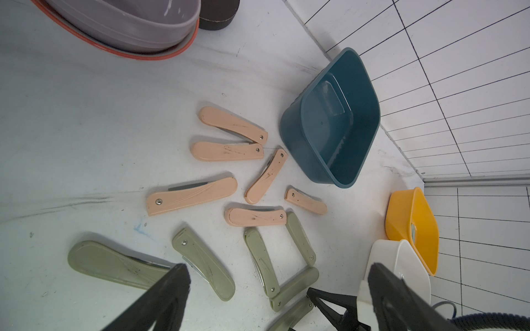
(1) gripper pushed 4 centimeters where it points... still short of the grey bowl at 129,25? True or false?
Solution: true
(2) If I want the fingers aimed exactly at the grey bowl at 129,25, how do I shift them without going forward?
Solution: 10.0 centimeters left and 11.1 centimeters up
